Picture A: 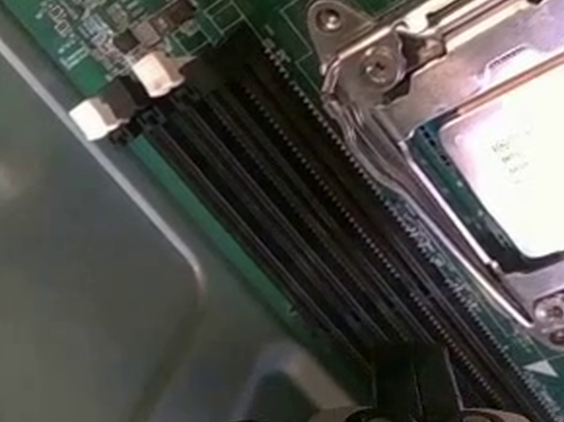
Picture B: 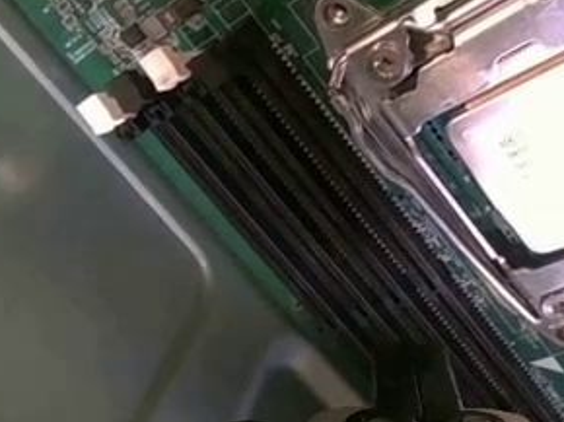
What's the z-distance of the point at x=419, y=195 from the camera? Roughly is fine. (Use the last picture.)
Close to 16 centimeters.

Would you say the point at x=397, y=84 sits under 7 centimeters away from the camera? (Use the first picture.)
no

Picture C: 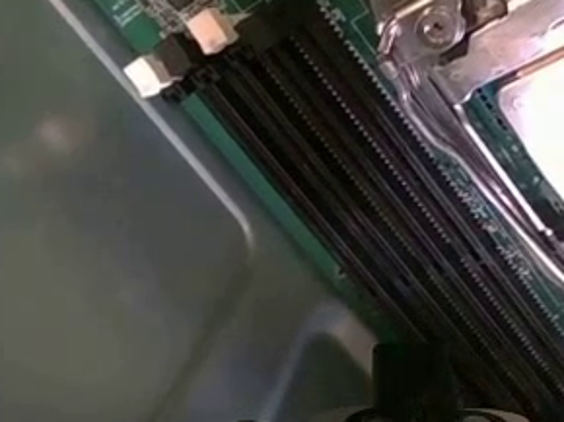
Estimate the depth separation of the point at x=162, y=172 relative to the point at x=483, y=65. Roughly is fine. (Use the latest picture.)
Just about 4 centimeters.

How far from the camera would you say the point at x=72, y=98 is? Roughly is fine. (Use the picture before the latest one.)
About 18 centimeters.

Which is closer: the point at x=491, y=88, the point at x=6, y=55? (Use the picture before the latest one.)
The closer one is the point at x=491, y=88.

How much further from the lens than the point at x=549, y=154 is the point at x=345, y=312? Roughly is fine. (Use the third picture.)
That's about 6 centimeters.

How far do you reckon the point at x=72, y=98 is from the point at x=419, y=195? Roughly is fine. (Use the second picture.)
It's about 8 centimeters.

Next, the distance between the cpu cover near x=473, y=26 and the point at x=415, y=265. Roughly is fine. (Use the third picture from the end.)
Looks like 6 centimeters.

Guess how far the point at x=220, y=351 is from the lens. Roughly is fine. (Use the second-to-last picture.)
That's 19 centimeters.

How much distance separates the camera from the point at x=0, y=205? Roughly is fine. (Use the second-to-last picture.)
Around 16 centimeters.

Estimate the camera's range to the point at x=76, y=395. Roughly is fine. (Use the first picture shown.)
I'd estimate 16 centimeters.

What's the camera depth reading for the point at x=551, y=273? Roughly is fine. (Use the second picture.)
Around 16 centimeters.

